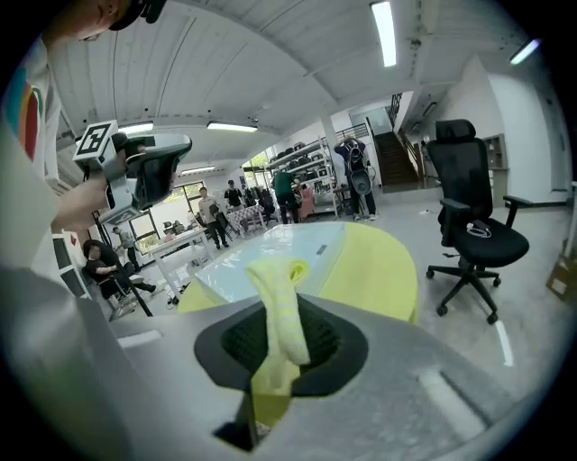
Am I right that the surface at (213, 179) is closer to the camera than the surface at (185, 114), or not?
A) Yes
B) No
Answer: B) No
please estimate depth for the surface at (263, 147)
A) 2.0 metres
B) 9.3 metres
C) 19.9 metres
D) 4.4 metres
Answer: D) 4.4 metres
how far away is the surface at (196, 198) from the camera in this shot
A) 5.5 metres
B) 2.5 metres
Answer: A) 5.5 metres
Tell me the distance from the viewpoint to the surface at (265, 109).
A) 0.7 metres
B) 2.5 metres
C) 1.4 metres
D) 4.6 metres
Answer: B) 2.5 metres
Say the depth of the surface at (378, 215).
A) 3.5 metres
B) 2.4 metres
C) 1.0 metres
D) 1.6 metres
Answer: B) 2.4 metres
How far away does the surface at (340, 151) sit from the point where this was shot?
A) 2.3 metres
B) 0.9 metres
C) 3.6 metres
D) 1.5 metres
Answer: A) 2.3 metres
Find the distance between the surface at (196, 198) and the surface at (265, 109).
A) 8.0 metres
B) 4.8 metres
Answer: B) 4.8 metres
